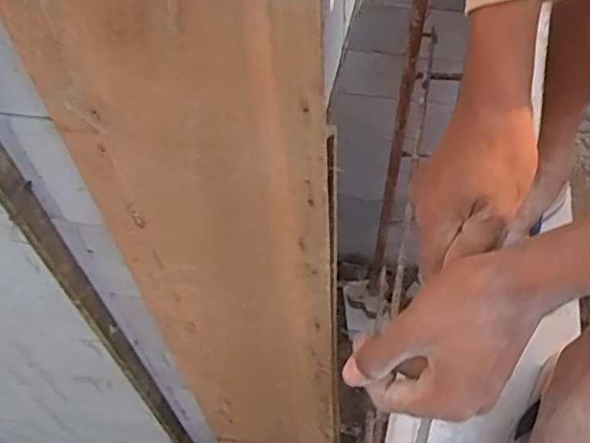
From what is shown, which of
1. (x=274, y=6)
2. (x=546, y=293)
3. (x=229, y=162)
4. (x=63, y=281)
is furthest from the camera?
(x=63, y=281)

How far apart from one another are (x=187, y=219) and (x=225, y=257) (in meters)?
0.076

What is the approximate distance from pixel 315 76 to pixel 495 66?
24.0cm

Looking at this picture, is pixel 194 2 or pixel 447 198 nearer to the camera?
pixel 447 198

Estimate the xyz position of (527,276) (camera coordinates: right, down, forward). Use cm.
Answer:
(12.8, 3.0, 31.4)

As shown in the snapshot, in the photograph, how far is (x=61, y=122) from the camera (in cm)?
68.2

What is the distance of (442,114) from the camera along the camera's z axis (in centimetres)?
163.5

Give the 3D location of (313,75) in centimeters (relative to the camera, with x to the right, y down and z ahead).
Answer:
(1.9, -13.5, 54.4)

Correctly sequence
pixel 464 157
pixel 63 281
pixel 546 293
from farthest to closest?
pixel 63 281, pixel 464 157, pixel 546 293

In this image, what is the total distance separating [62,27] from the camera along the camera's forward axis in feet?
1.856

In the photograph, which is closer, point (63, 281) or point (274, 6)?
point (274, 6)

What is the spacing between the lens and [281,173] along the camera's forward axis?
67.3cm

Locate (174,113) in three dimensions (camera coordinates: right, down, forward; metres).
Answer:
(-0.123, -0.114, 0.637)

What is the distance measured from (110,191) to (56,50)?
8.43 inches

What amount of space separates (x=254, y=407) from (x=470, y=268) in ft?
3.260

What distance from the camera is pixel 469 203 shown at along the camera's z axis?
34.1 cm

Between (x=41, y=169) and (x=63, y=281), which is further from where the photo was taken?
(x=63, y=281)

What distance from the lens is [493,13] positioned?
1.068ft

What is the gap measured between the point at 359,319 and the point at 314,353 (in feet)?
5.432

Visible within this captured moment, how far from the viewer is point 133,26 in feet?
1.784

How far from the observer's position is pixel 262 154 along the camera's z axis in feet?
2.134

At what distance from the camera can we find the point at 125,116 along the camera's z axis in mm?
652

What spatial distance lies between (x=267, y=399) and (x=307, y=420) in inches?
4.96
